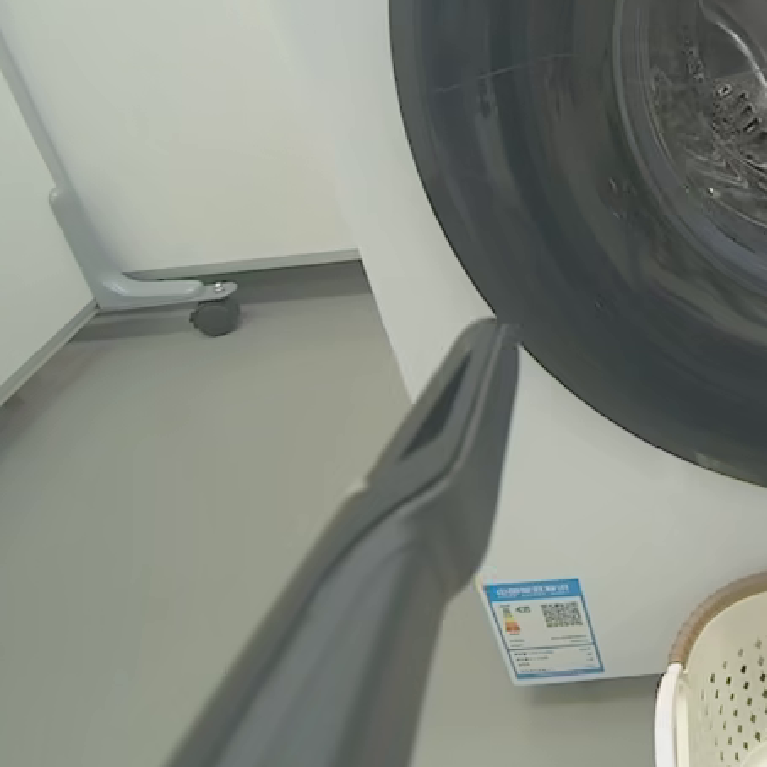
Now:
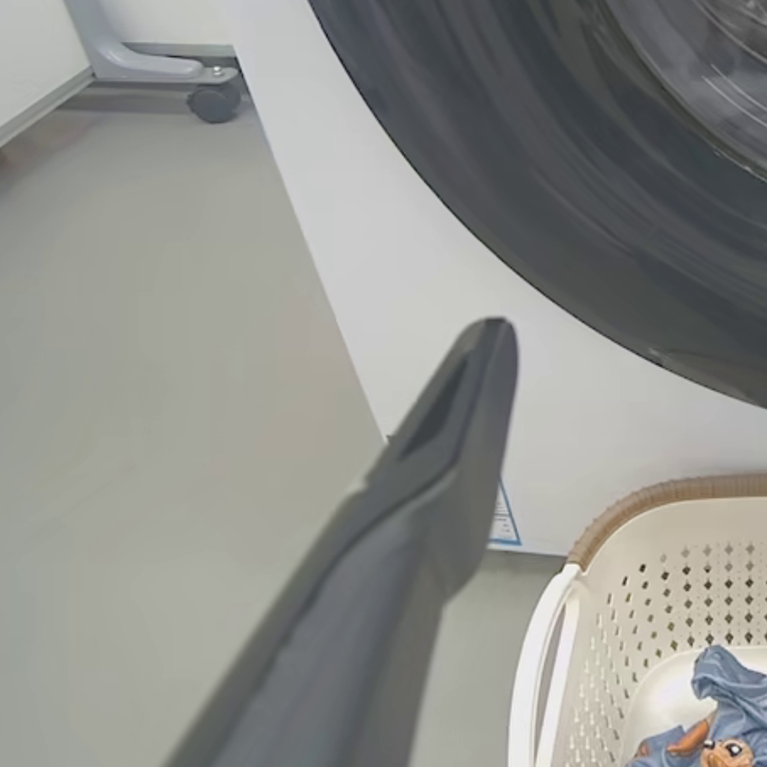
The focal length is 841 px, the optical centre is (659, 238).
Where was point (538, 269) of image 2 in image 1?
[621, 415]
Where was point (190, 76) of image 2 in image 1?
[191, 296]
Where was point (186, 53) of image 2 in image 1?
[185, 274]
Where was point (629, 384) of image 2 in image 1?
[692, 501]
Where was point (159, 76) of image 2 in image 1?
[161, 300]
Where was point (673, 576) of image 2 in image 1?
[751, 668]
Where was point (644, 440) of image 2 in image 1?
[709, 549]
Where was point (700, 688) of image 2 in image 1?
out of view
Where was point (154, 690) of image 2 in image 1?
out of view
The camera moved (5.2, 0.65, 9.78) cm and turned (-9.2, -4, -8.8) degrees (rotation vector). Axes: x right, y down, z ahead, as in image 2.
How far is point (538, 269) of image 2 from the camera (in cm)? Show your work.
In image 1: (621, 415)
Lens distortion: small
Corrected for the turn = (621, 415) rotated by (9.2, 4, 8.8) degrees = (664, 275)
Disparity in x = 664 - 538 = 126 px
Pixels from centre = 664 - 659 = 5 px
Depth = (focal length * move right - pixels from centre * move ahead) / disparity = (841 * 5.2 - 5 * 9.78) / 126 = (4373.2 - 48.9) / 126 = 4324.3 / 126 = 34.3 cm
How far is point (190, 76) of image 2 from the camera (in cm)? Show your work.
In image 1: (191, 296)
Lens distortion: small
Corrected for the turn = (191, 296) rotated by (9.2, 4, 8.8) degrees = (268, 95)
Disparity in x = 268 - 190 = 78 px
Pixels from centre = 268 - 659 = -391 px
Depth = (focal length * move right - pixels from centre * move ahead) / disparity = (841 * 5.2 - (-391) * 9.78) / 78 = (4373.2 - (-3823.98)) / 78 = 8197.18 / 78 = 105.1 cm
